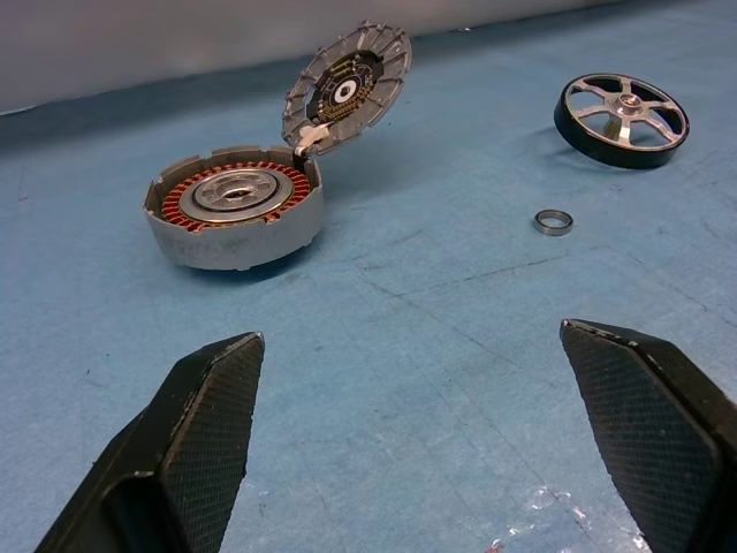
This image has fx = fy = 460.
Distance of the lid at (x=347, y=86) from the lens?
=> 28.5 centimetres.
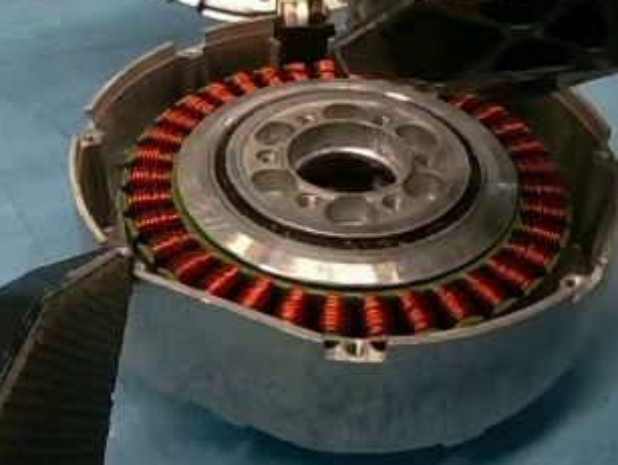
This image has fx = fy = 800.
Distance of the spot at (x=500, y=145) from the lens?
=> 14.7 centimetres.
